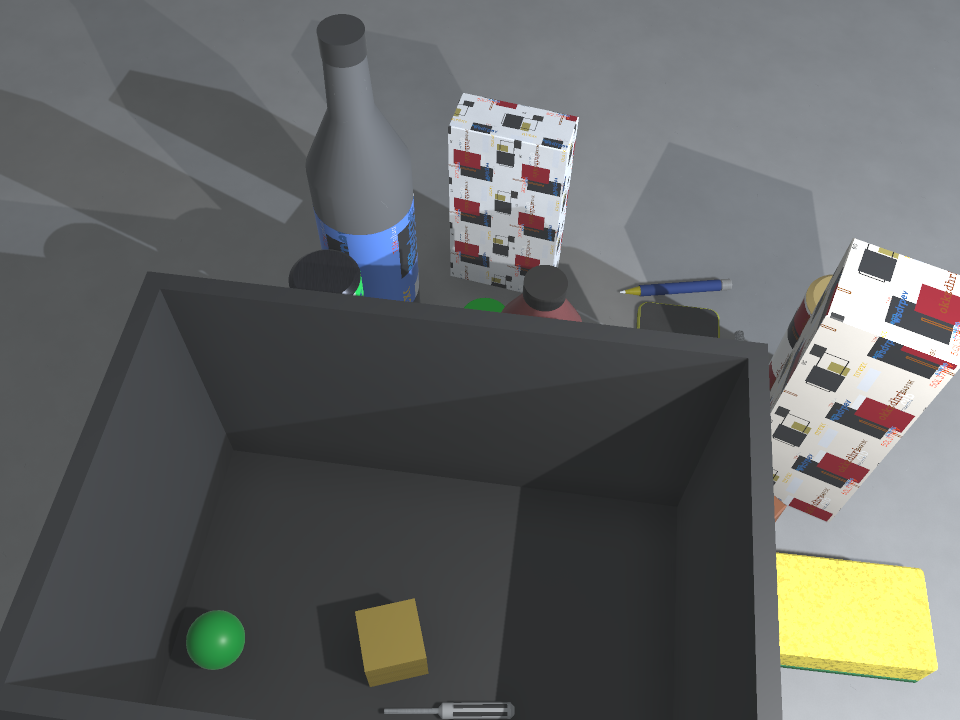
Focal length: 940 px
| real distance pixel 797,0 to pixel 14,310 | 89.5cm |
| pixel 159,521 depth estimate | 61.6cm |
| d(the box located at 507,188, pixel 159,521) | 35.7cm |
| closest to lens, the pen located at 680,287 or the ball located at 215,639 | The ball |
